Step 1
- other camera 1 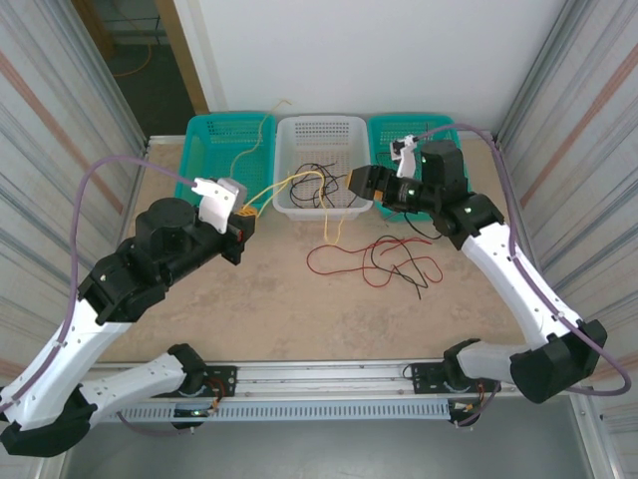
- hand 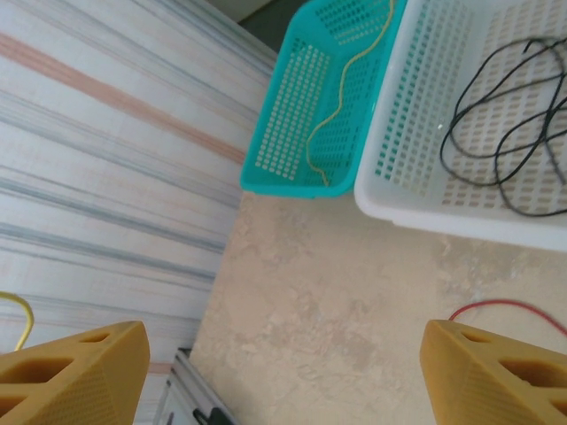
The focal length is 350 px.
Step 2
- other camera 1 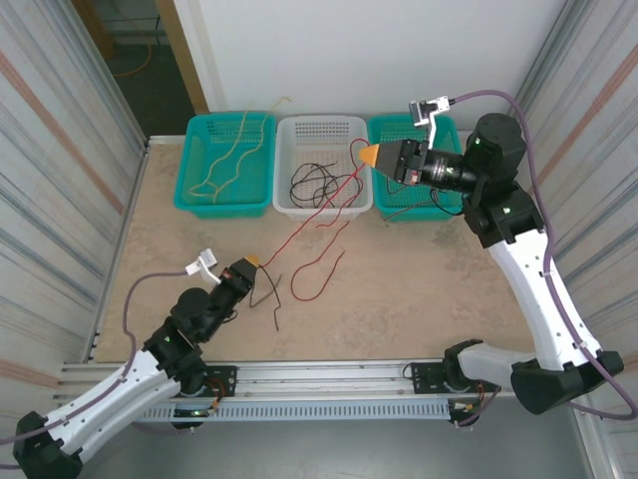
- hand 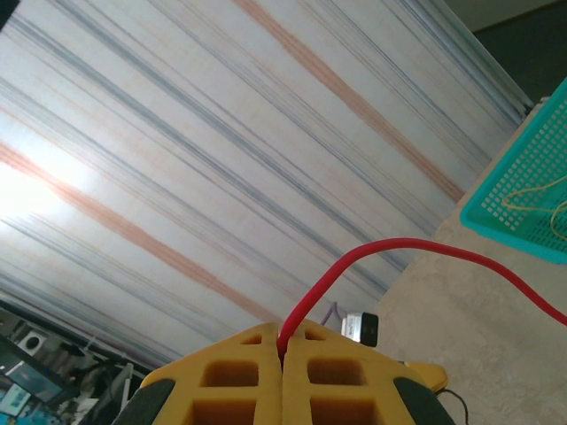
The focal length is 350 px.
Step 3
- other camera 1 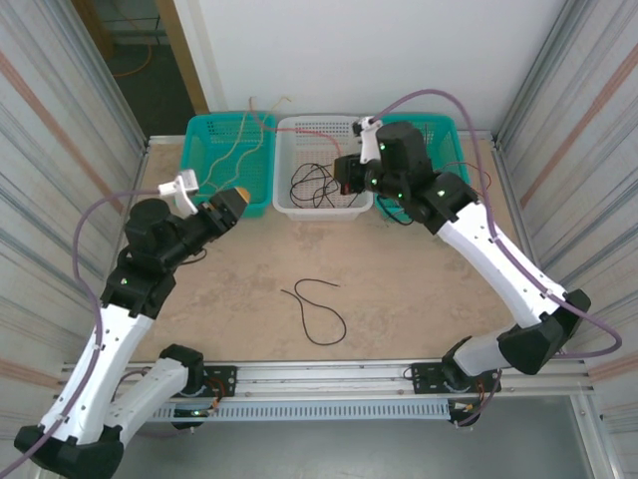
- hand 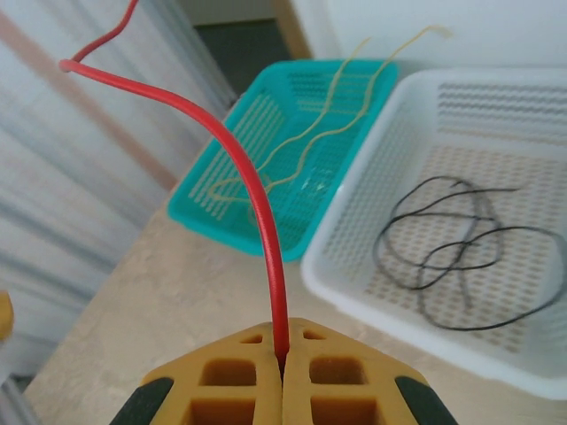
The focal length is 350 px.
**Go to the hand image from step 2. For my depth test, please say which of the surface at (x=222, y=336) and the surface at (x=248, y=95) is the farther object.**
The surface at (x=222, y=336), I'd say.

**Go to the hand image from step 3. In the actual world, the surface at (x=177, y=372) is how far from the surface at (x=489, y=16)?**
Around 58.4 centimetres.

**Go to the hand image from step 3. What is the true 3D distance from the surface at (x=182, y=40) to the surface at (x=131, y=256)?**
That's roughly 45.8 centimetres.

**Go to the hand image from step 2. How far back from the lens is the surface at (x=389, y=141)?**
Close to 81.0 centimetres.

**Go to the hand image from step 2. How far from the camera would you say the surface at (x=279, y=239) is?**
81.7 centimetres, roughly.

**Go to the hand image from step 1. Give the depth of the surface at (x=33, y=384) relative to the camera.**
Approximately 6.3 centimetres.

